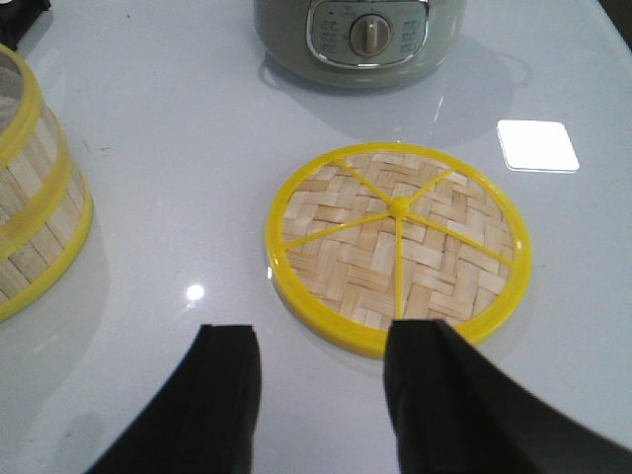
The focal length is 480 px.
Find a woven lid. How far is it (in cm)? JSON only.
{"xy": [385, 232], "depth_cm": 38.4}
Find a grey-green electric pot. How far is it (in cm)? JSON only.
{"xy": [346, 43], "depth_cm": 48.2}
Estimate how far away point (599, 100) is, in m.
0.554
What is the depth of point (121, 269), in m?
0.404
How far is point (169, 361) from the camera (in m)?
0.355
